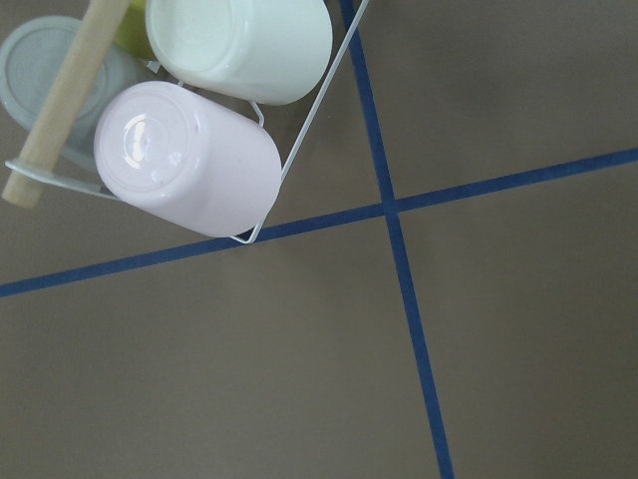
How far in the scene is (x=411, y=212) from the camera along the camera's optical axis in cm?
35.5

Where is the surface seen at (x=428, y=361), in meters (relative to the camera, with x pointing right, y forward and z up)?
(0.082, 0.352, -0.091)

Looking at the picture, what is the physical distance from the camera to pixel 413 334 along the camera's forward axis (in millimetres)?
353

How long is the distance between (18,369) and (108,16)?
31.3cm

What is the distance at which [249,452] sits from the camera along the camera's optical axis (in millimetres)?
363

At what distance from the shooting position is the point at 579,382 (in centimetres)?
34.2

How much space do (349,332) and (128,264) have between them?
18.5 cm

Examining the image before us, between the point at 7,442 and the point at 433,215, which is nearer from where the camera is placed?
the point at 433,215

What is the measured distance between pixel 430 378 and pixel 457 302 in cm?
6.1

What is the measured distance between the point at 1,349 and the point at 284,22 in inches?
13.85

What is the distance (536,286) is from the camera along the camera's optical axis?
346 mm

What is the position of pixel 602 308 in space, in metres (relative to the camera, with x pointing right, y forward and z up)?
(0.209, 0.341, -0.049)

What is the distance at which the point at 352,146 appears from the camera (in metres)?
0.359

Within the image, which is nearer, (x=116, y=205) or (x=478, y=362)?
(x=478, y=362)

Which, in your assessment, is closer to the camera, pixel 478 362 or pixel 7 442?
pixel 478 362

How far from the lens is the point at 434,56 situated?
35.4 centimetres

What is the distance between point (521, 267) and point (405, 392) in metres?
0.129

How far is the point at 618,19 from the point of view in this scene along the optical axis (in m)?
0.343

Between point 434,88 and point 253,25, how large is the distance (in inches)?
7.39

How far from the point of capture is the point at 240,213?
25.2 cm

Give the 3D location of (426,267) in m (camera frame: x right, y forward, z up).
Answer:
(0.081, 0.353, -0.020)

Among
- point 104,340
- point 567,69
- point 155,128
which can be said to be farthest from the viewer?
point 104,340

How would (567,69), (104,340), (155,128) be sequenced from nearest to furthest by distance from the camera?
(155,128)
(567,69)
(104,340)
